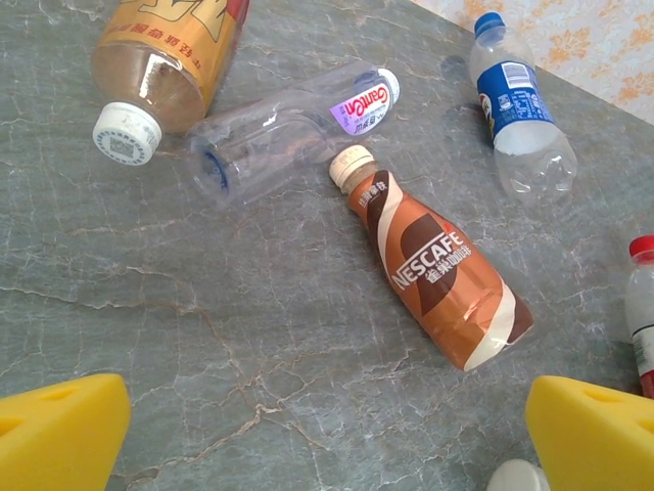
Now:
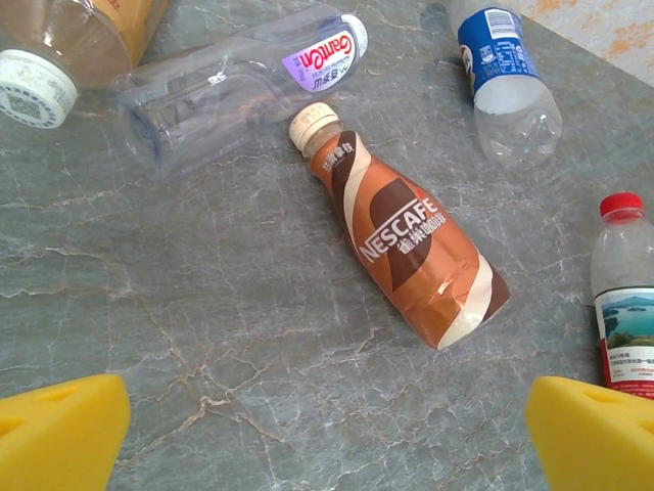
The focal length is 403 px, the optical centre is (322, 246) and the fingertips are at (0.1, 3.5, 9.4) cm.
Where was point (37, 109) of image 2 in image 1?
[132, 149]
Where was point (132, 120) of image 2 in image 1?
[204, 158]
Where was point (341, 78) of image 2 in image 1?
[378, 123]
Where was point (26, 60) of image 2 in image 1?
[127, 110]
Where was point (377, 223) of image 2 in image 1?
[407, 254]
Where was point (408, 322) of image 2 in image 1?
[437, 345]
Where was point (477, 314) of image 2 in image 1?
[500, 339]
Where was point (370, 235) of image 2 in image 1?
[401, 265]
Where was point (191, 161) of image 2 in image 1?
[249, 194]
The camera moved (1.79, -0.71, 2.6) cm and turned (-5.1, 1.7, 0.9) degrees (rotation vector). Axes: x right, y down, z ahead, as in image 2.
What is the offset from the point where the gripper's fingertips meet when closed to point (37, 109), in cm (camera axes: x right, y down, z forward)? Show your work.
Match in image 1: (132, 149)
Lens distortion: small
Corrected for the turn = (132, 149) rotated by (5.1, -1.7, -0.9) degrees = (110, 112)
Shift in x = 110 - 37 = 73 px
Pixels from centre = 110 - 322 = -212 px
Depth = (focal length · move right - pixels from centre · move ahead) / shift = (403 · 1.79 - (-212) · 2.6) / 73 = (721.37 - (-551.2)) / 73 = 1272.57 / 73 = 17.4 cm
Right of the camera = (x - centre x) · depth / focal length = (37 - 322) · 17.4 / 403 = -12.3 cm
Down from the camera = (y - centre y) · depth / focal length = (109 - 246) · 17.4 / 403 = -5.9 cm
Offset = (right, down, depth) - fingertips = (-12.3, -5.9, 17.4) - (0.1, 3.5, 9.4) = (-12.4, -9.4, 8.0) cm
Between the fingers? no
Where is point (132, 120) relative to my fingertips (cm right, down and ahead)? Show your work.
Match in image 1: (204, 158)
Lens distortion: small
Corrected for the turn = (204, 158) rotated by (5.1, -1.7, -0.9) degrees = (186, 121)
Shift in x = 186 - 132 = 54 px
Pixels from centre = 186 - 322 = -136 px
Depth = (focal length · move right - pixels from centre · move ahead) / shift = (403 · 1.79 - (-136) · 2.6) / 54 = (721.37 - (-353.6)) / 54 = 1074.97 / 54 = 19.9 cm
Right of the camera = (x - centre x) · depth / focal length = (132 - 322) · 19.9 / 403 = -9.4 cm
Down from the camera = (y - centre y) · depth / focal length = (120 - 246) · 19.9 / 403 = -6.2 cm
Offset = (right, down, depth) - fingertips = (-9.4, -6.2, 19.9) - (0.1, 3.5, 9.4) = (-9.5, -9.7, 10.5) cm
Between the fingers? no
